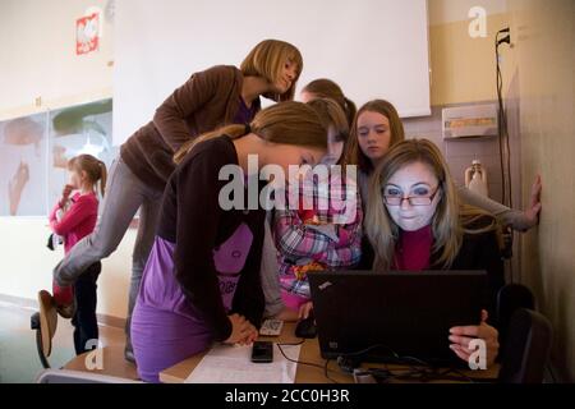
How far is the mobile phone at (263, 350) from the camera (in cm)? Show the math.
Opposite edges: (251, 351), (273, 351)
True size across the view ≈ 4.8 cm
Size in the image = 273 - 251 = 22 px
Focal length ≈ 350 px
Distance = focal length × true size / size in the image = 350 × 4.8 / 22 = 76.4 cm
